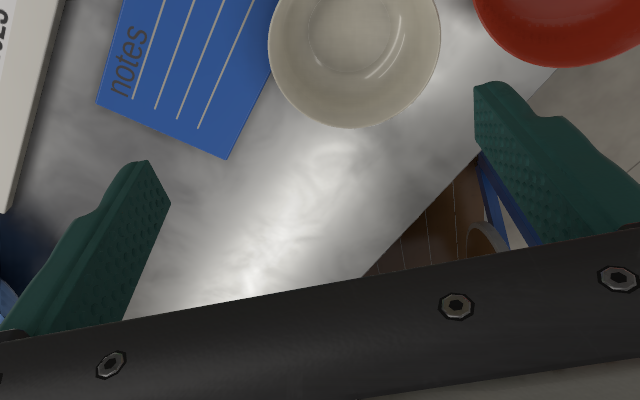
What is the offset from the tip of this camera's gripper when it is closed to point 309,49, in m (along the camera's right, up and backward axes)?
(-0.004, 0.092, -0.168)

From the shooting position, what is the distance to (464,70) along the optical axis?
1.114 ft

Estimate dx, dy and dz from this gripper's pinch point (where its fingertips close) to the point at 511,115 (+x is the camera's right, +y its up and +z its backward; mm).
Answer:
(56, 5, 32)

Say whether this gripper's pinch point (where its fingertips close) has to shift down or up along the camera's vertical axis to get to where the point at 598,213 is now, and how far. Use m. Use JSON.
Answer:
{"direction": "down", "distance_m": 0.020}

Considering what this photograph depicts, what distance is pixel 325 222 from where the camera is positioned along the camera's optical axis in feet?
1.397

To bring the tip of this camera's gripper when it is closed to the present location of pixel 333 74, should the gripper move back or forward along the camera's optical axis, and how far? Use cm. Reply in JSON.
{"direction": "forward", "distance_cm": 17.9}

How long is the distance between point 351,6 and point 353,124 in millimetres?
81

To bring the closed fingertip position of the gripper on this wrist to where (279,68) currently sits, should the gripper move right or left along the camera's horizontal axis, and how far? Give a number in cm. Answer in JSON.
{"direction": "left", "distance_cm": 2.4}

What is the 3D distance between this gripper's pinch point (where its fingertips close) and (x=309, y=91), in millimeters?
179

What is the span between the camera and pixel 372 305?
6.2 centimetres

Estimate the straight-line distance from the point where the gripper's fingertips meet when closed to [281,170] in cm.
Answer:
24.0

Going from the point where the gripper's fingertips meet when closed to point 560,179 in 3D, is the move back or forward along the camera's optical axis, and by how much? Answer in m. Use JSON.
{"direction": "back", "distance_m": 0.057}

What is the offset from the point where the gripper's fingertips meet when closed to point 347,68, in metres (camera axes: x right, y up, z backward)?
(0.024, 0.081, -0.178)

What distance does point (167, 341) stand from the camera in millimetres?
66

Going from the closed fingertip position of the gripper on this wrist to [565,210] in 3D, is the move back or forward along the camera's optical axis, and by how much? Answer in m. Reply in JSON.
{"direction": "back", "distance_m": 0.061}

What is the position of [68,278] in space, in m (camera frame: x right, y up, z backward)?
(-0.061, -0.019, -0.107)

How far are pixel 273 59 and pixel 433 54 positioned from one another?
0.341 feet

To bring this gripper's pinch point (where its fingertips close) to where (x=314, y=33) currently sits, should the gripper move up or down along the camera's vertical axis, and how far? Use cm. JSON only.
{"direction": "up", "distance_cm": 10.2}

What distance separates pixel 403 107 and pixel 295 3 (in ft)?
0.330

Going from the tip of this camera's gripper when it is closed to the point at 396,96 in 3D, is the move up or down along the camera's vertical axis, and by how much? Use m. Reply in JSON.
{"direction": "up", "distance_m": 0.056}
